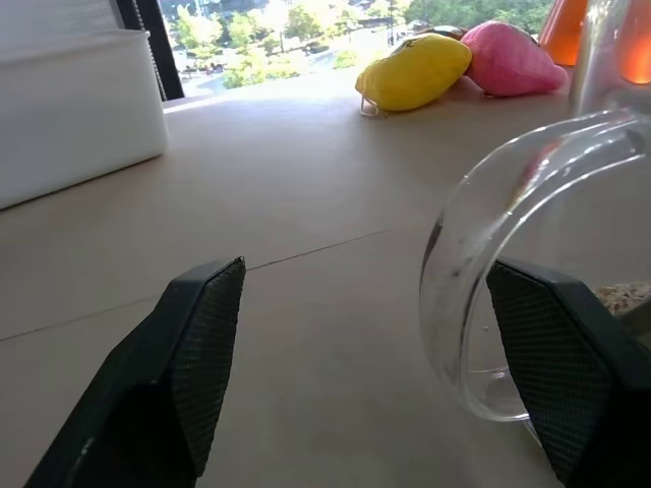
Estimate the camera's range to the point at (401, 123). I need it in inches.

About 14.2 in.

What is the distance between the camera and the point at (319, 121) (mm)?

About 381 mm.

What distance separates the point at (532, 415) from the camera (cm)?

About 7.7 cm.

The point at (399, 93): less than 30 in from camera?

Yes.

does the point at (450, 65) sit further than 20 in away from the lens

No.

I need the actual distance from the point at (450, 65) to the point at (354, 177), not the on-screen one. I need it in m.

About 0.167 m.

